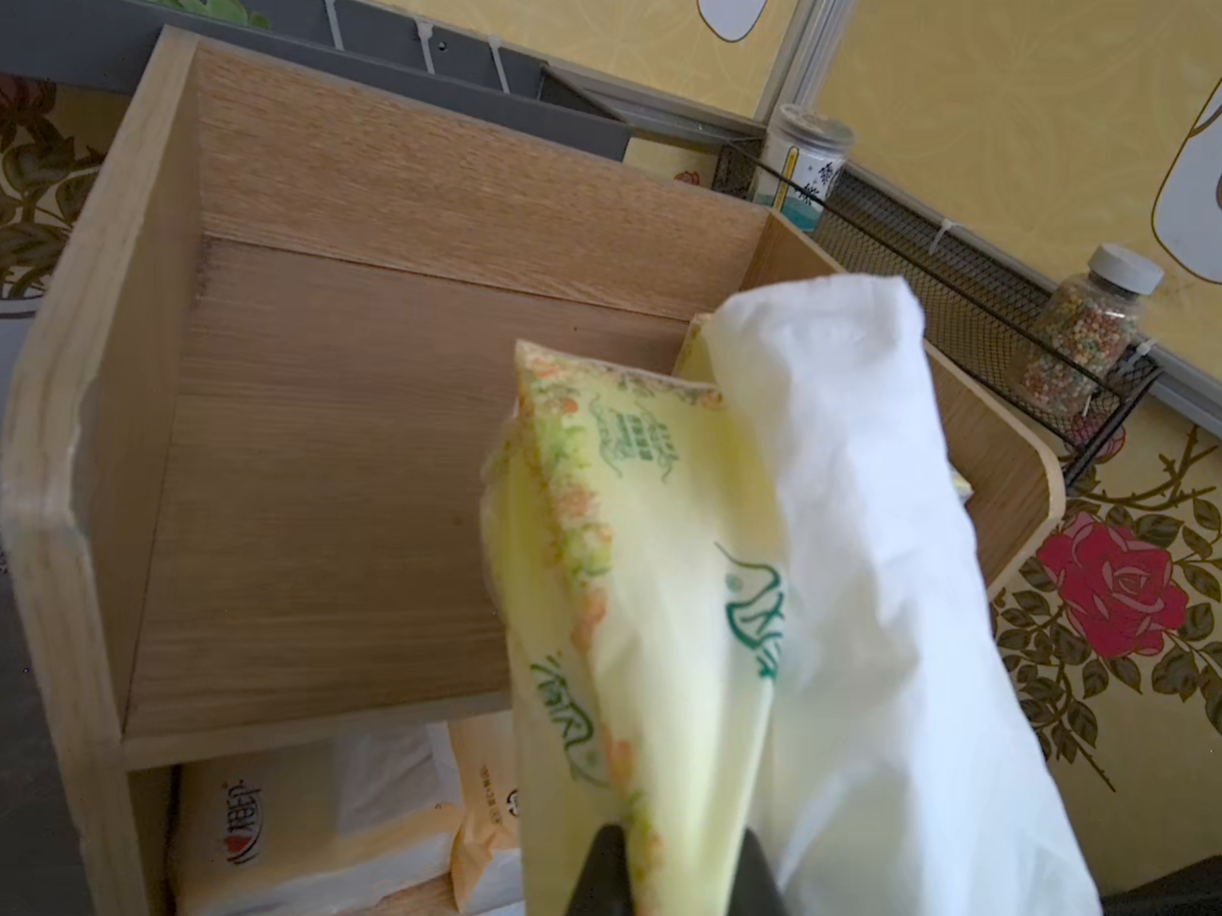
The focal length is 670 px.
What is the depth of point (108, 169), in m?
0.172
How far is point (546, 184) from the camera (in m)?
0.360
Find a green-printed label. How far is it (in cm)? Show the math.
Pixel: (754, 614)
Edge pixels: (751, 562), (762, 677)
Apparent size = sqrt((762 - 751)^2 + (677 - 562)^2) = 116 px
True size ≈ 1.7 cm
Distance from the camera = focal length * true size / apparent size = 670 * 1.7 / 116 = 9.8 cm
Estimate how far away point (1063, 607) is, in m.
0.657
